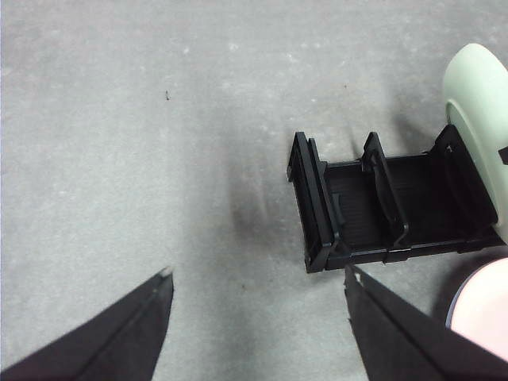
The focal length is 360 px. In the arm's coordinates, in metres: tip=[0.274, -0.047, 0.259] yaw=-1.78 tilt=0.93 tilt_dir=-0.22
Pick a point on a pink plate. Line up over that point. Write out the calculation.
Pink plate: at (484, 310)
Spot straight below the gripper: (257, 368)
Gap right in the image ≈ 0.219 m
Gap up in the image ≈ 0.048 m
Image right, in the arm's axes = (cos(yaw), sin(yaw)) = (cos(-1.78), sin(-1.78)) = (-0.208, -0.978)
Image up, in the arm's axes = (-sin(yaw), cos(yaw)) = (0.978, -0.208)
Move = gap right × image right + gap up × image up = 0.219 × (-0.208, -0.978) + 0.048 × (0.978, -0.208) = (0.001, -0.224) m
Target = tip + move = (0.274, -0.047) + (0.001, -0.224) = (0.275, -0.271) m
Length of the move = √(0.001² + (-0.224)²) = 0.224 m
Lined up before the move (within 0.02 m)? 0.224 ≥ 0.02, so no
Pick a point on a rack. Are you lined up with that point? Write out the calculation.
Rack: at (357, 206)
Spot straight below the gripper: (257, 368)
Gap right in the image ≈ 0.111 m
Gap up in the image ≈ 0.158 m
Image right, in the arm's axes = (cos(yaw), sin(yaw)) = (cos(-1.78), sin(-1.78)) = (-0.208, -0.978)
Image up, in the arm's axes = (-sin(yaw), cos(yaw)) = (0.978, -0.208)
Move = gap right × image right + gap up × image up = 0.111 × (-0.208, -0.978) + 0.158 × (0.978, -0.208) = (0.131, -0.141) m
Target = tip + move = (0.274, -0.047) + (0.131, -0.141) = (0.405, -0.188) m
Length of the move = √(0.131² + (-0.141)²) = 0.192 m
Lined up (within 0.02 m)? 0.192 ≥ 0.02, so no
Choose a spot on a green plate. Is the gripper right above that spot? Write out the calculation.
Green plate: at (476, 104)
Spot straight below the gripper: (257, 368)
Gap right in the image ≈ 0.164 m
Gap up in the image ≈ 0.161 m
Image right, in the arm's axes = (cos(yaw), sin(yaw)) = (cos(-1.78), sin(-1.78)) = (-0.208, -0.978)
Image up, in the arm's axes = (-sin(yaw), cos(yaw)) = (0.978, -0.208)
Move = gap right × image right + gap up × image up = 0.164 × (-0.208, -0.978) + 0.161 × (0.978, -0.208) = (0.123, -0.194) m
Target = tip + move = (0.274, -0.047) + (0.123, -0.194) = (0.397, -0.241) m
Length of the move = √(0.123² + (-0.194)²) = 0.230 m
Lined up (within 0.02 m)? 0.230 ≥ 0.02, so no
